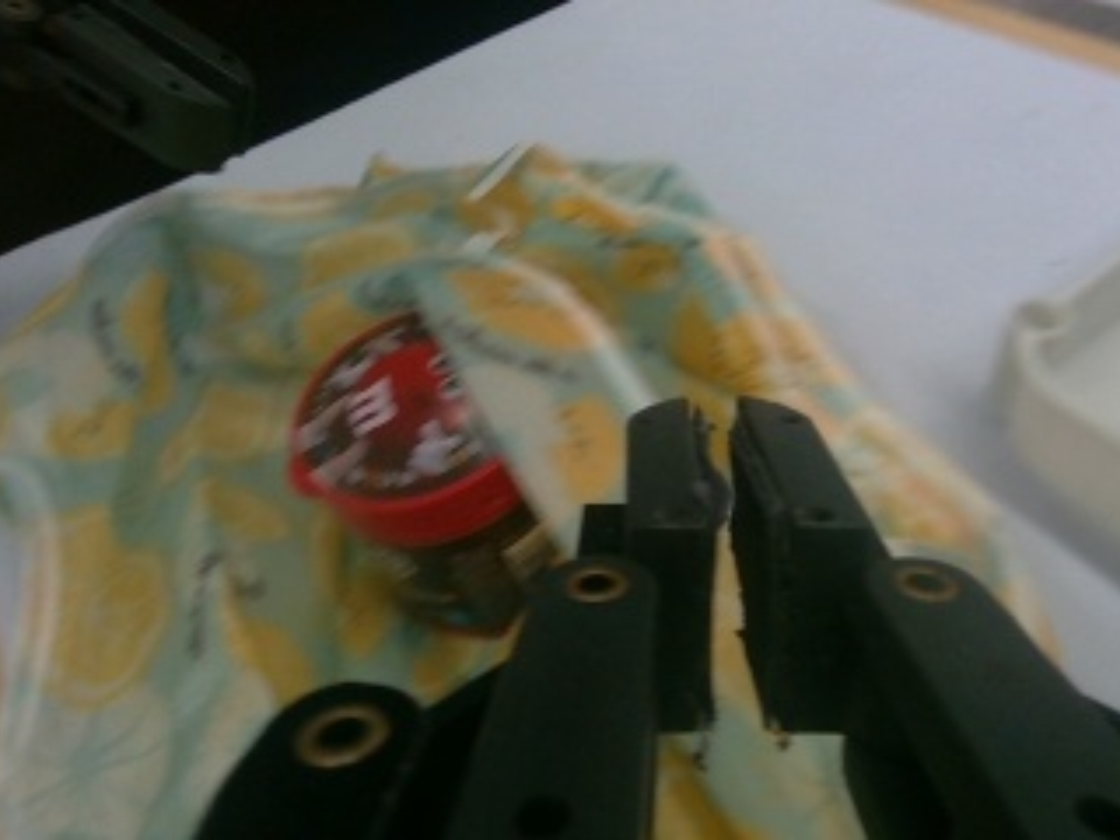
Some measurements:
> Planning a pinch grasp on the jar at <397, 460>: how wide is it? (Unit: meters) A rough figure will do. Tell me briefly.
The jar at <397, 460> is approximately 0.04 m in width.
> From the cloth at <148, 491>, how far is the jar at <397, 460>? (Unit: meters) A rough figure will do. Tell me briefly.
Going straight from the cloth at <148, 491> to the jar at <397, 460> covers 0.12 m.
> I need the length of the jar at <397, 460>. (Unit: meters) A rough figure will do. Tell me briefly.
Lengthwise, the jar at <397, 460> comes in at around 0.08 m.
